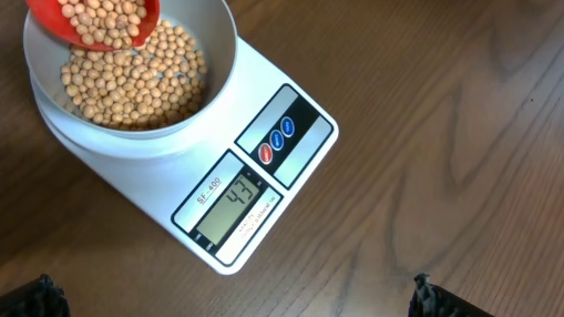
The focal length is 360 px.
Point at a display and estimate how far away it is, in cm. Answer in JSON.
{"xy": [238, 196], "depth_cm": 26.4}
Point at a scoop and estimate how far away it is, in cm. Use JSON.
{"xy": [43, 4], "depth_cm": 18.9}
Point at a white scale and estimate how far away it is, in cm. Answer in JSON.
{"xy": [213, 181], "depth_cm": 26.1}
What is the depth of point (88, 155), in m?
0.251
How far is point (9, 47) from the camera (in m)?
0.279
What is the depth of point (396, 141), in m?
0.319
